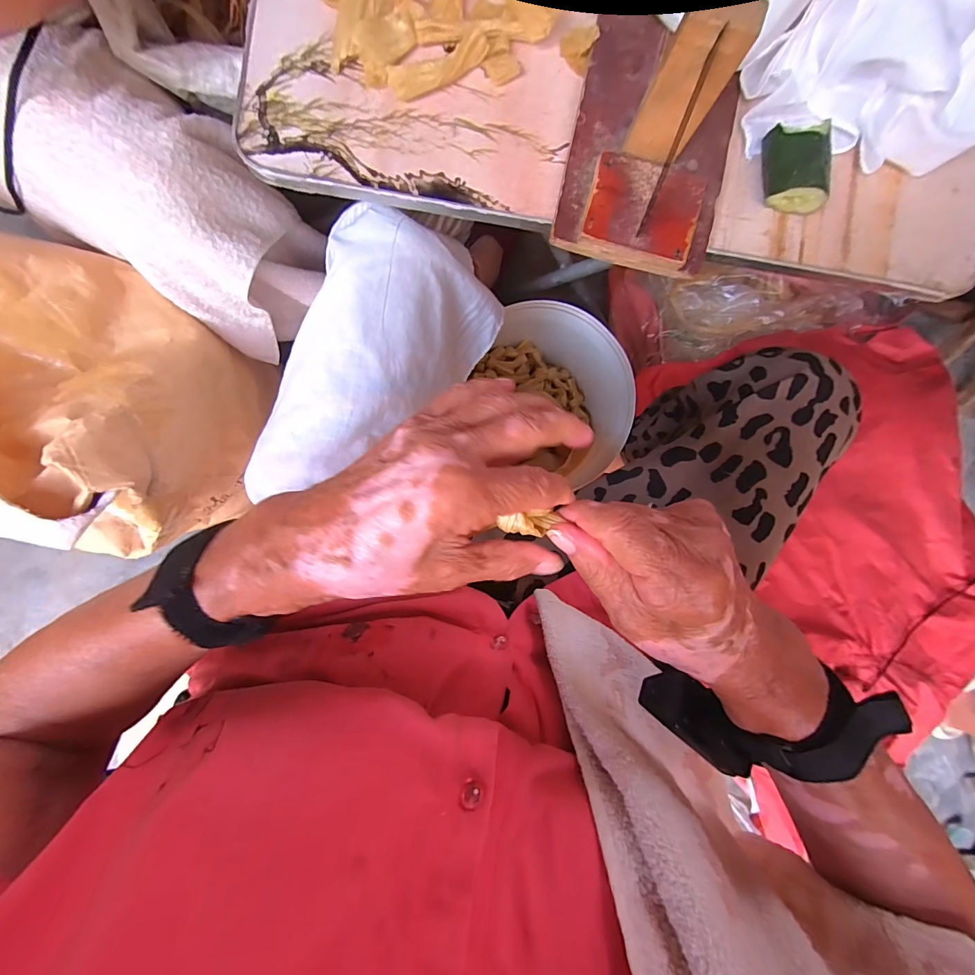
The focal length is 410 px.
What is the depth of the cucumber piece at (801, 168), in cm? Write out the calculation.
Edge pixels: (796, 128), (796, 215)
True size ≈ 6.5 cm
Size in pixels = 215 - 128 = 87 px
Distance from the camera = focal length * true size / size in pixels = 410 * 6.5 / 87 = 30.6 cm
